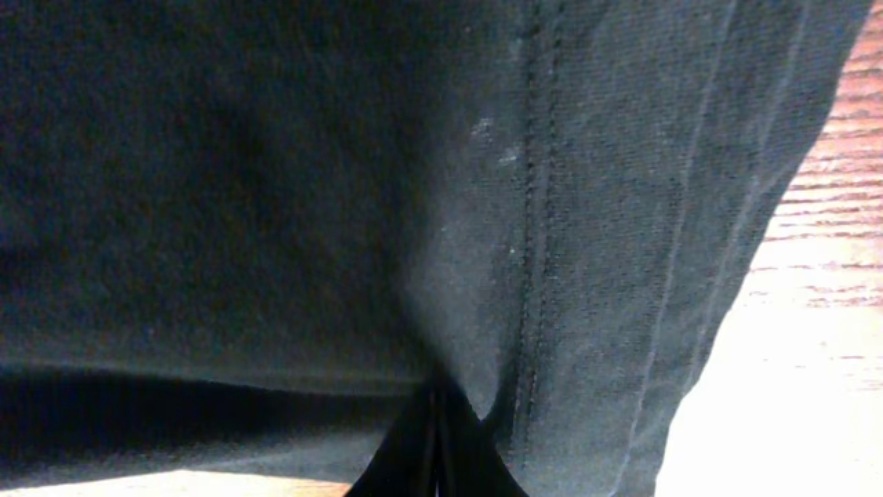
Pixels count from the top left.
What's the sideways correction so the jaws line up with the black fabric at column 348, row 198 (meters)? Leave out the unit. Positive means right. -0.015
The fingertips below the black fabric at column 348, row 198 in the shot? yes
